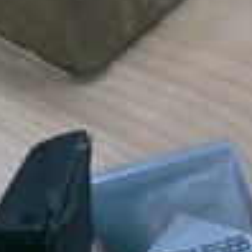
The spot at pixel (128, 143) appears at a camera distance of 21.2 centimeters.
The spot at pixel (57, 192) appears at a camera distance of 8.0 centimeters.
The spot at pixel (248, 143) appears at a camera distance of 20.4 centimeters.
